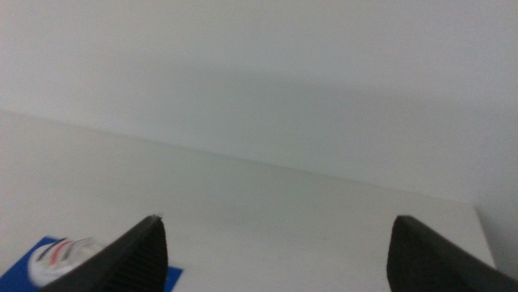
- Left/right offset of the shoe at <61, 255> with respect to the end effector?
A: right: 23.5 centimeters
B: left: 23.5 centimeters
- B
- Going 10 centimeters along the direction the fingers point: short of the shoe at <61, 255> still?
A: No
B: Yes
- B
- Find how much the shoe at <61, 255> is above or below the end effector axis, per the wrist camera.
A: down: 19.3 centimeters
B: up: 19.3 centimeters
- A
